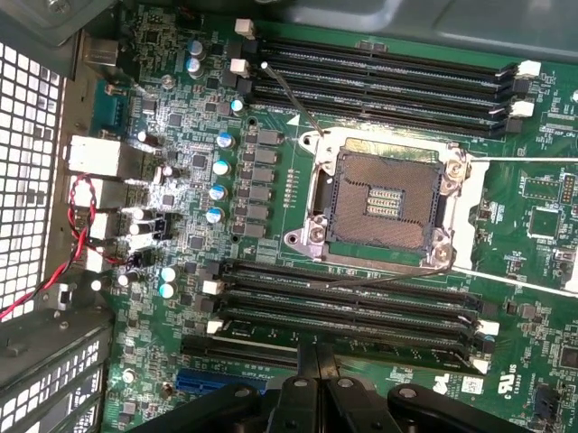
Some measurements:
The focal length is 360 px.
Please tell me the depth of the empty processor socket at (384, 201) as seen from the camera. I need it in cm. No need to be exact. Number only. 20
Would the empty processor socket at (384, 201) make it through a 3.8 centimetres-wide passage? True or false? false
